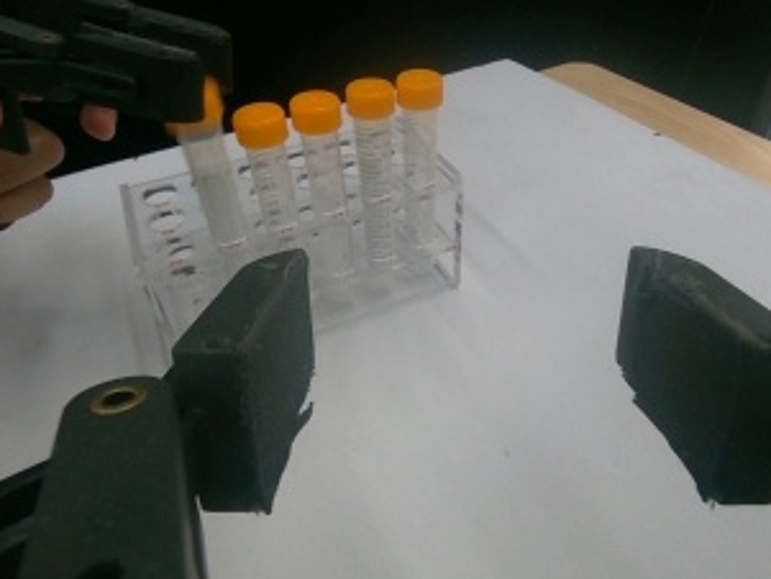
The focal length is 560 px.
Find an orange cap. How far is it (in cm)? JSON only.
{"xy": [259, 121], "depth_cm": 21.7}
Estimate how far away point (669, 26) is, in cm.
126.2
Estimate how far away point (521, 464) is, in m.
0.238
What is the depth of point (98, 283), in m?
0.332
